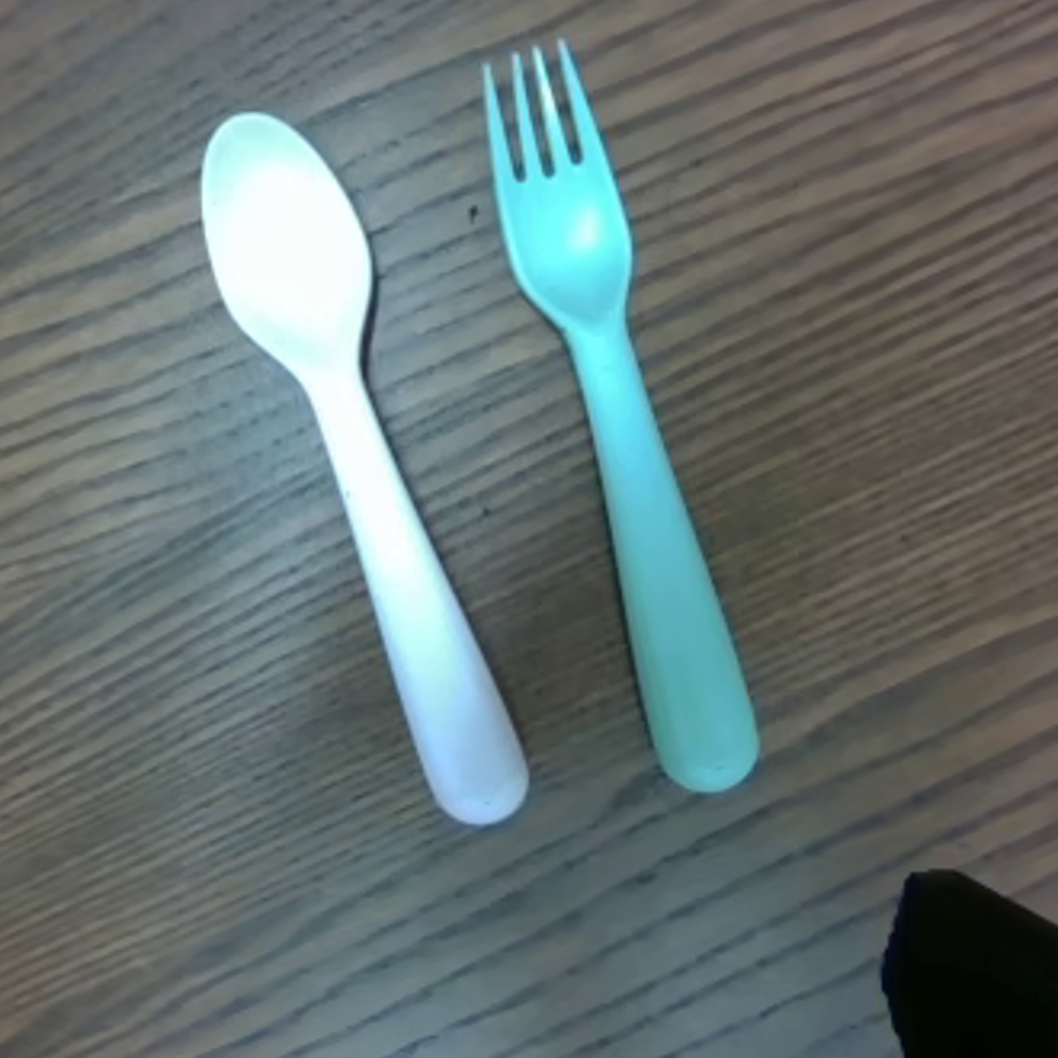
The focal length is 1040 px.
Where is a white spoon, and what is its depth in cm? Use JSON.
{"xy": [360, 460], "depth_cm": 22.2}
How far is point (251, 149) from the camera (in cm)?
21.4
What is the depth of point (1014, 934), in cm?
7.7
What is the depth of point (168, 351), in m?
0.232
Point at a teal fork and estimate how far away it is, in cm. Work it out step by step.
Pixel: (629, 460)
Opposite edges: (514, 56), (730, 785)
Span in pixels = sqrt((730 - 514)**2 + (785 - 56)**2) = 760 px
Actual span ~ 16.2 cm
Depth = focal length * actual span / span in pixels = 1040 * 16.2 / 760 = 22.2 cm
